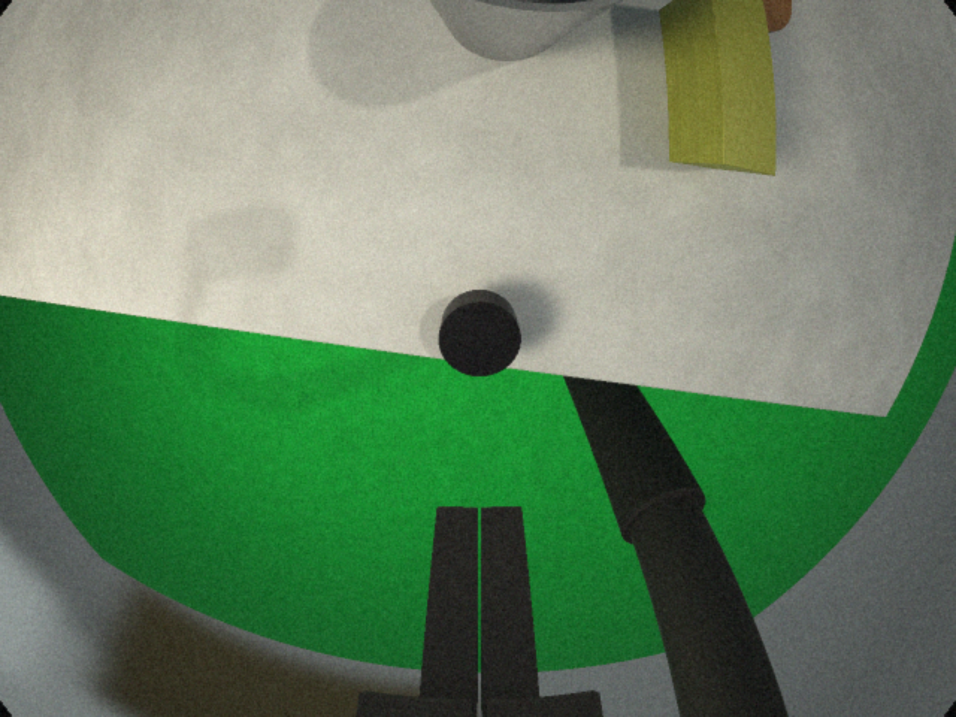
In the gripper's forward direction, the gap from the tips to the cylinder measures 0.112 meters.
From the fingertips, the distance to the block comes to 0.198 meters.
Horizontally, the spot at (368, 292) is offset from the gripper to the left.
